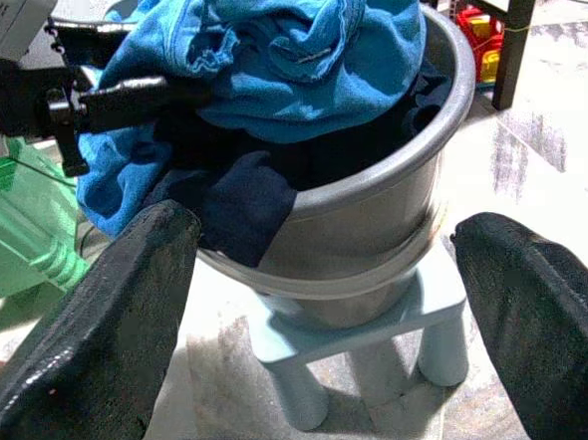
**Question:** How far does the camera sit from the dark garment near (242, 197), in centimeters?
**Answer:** about 25.0 cm

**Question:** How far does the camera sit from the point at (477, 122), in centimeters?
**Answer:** about 105.2 cm

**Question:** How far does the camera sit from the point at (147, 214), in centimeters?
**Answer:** about 8.9 cm

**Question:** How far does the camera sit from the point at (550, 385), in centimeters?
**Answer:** about 6.7 cm

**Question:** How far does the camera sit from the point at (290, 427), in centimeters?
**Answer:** about 71.9 cm

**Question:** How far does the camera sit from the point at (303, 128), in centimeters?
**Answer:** about 26.7 cm

